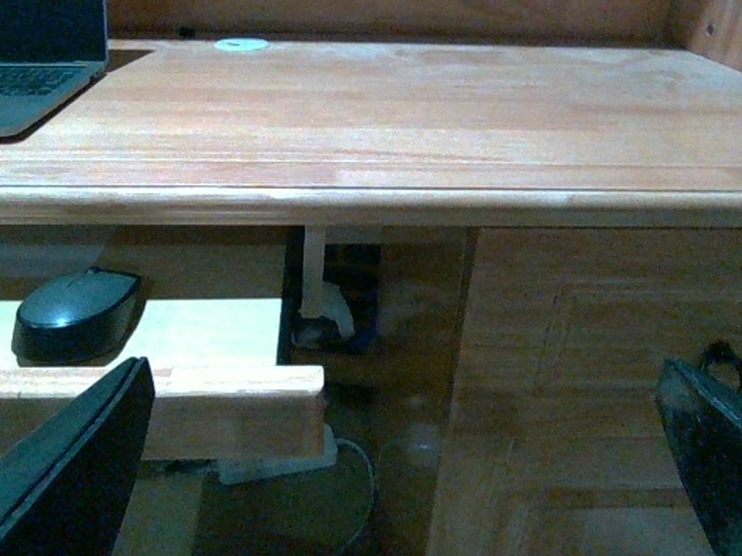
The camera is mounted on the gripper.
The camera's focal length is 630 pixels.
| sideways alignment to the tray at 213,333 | left 8.4 cm |
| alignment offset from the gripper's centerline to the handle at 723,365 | right 26.8 cm, down 23.5 cm |
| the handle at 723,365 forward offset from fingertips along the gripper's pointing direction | 26.7 cm |
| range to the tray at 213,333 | 36.8 cm |
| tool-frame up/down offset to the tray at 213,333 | down 16.4 cm |
